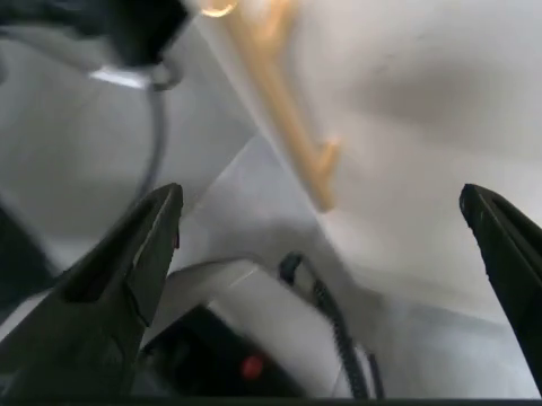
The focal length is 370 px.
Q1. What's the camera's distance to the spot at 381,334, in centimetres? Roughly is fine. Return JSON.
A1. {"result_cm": 74}

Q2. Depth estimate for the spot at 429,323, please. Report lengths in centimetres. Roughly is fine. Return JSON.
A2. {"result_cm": 70}

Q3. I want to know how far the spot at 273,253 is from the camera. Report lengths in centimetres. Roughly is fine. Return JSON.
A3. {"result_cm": 91}

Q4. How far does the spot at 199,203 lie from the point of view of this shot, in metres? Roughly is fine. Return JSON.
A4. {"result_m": 1.04}

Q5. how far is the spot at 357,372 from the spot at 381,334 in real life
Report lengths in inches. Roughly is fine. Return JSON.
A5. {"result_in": 8}

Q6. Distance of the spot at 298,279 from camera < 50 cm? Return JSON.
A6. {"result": false}

